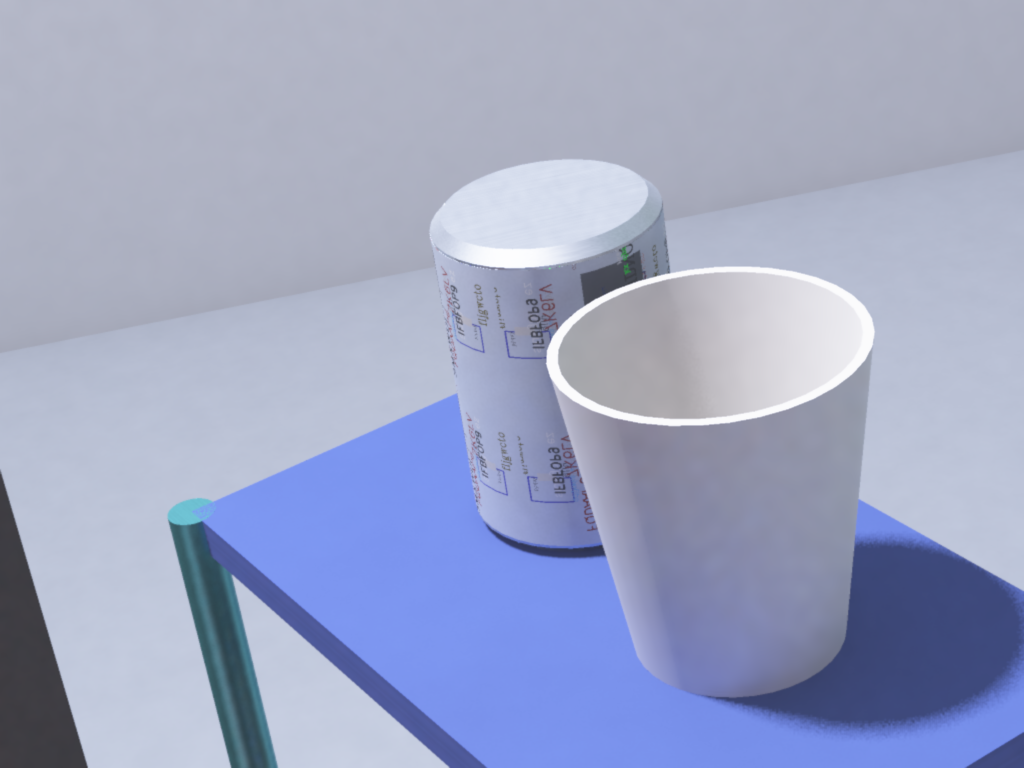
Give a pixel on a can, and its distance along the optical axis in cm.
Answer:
[510, 314], 66.4 cm

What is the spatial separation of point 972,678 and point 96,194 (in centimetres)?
378.0

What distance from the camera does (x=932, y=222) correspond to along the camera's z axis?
431.3 centimetres

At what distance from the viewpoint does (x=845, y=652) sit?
2.105ft

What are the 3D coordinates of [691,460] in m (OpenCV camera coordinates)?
(0.048, 0.020, 0.578)

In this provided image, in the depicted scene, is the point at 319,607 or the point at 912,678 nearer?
the point at 912,678

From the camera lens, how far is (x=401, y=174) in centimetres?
434.2

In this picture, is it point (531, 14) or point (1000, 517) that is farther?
point (531, 14)

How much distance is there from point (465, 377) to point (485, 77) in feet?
11.929

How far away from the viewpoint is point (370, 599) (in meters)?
0.700

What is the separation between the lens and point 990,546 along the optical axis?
3318 millimetres

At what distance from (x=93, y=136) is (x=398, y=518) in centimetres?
358.2

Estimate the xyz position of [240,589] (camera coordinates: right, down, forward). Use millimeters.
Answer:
(-438, 331, 3499)

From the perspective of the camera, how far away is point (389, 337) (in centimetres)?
420.1

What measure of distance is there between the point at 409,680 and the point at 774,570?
0.124 meters

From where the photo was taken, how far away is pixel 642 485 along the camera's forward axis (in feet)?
1.936

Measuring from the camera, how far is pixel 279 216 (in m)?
4.340
